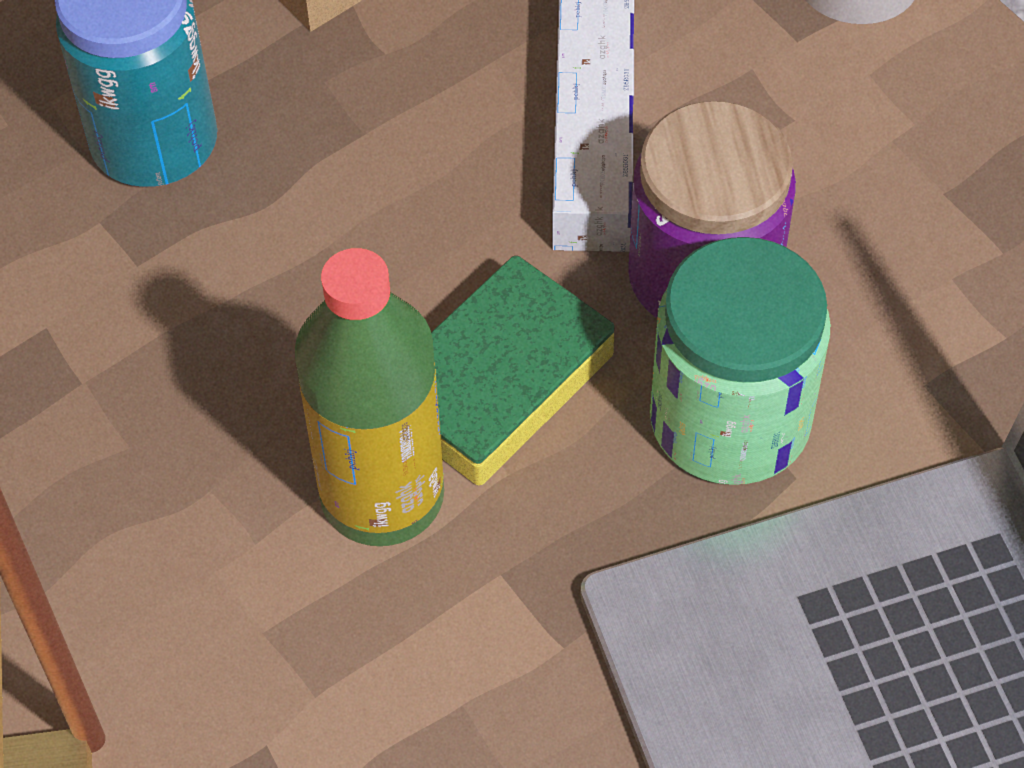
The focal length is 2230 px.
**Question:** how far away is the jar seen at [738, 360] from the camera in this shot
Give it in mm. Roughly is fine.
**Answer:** I'd estimate 1072mm.

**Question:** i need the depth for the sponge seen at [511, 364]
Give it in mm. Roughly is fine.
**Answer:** It's 1172mm away.

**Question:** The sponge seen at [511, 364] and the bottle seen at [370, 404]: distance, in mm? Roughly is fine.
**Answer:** Around 156mm.

